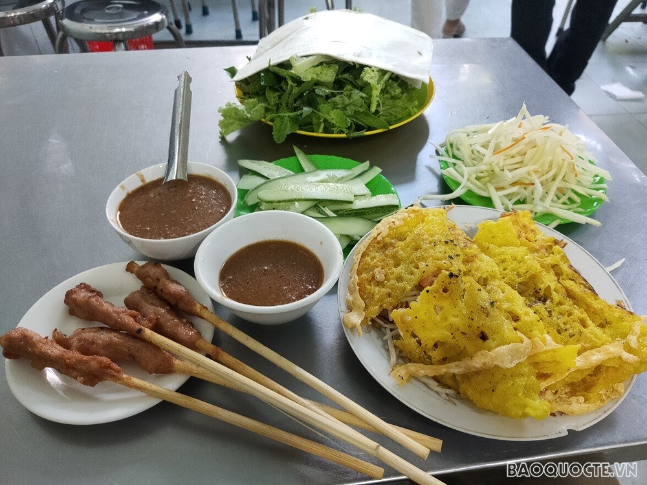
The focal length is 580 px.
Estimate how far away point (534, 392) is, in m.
0.371
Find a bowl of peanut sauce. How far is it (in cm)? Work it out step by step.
Location: (268, 265)
Endpoints: (195, 271), (342, 258)
Span in pixels = √((342 - 195)² + (271 - 258)²) = 148 px
Actual span ≈ 11.2 cm
Depth = focal length × actual span / span in pixels = 580 × 11.2 / 148 = 43.9 cm
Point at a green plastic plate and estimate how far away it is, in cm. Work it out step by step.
Location: (541, 217)
Endpoints: (449, 187), (598, 207)
Span in pixels = √((598 - 449)² + (207 - 187)²) = 150 px
Actual span ≈ 14.5 cm
Depth = focal length × actual span / span in pixels = 580 × 14.5 / 150 = 56.1 cm
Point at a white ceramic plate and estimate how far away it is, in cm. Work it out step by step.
Location: (464, 407)
Endpoints: (371, 374), (629, 309)
Span in pixels = √((629 - 371)² + (374 - 309)²) = 266 px
Actual span ≈ 17.7 cm
Depth = focal length × actual span / span in pixels = 580 × 17.7 / 266 = 38.6 cm
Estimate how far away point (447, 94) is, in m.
0.733
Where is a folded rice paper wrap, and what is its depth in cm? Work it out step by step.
Location: (348, 43)
Endpoints: (259, 41), (431, 47)
Span in pixels = √((431 - 259)² + (47 - 41)²) = 172 px
Actual span ≈ 19.9 cm
Depth = focal length × actual span / span in pixels = 580 × 19.9 / 172 = 67.1 cm
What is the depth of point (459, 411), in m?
0.381
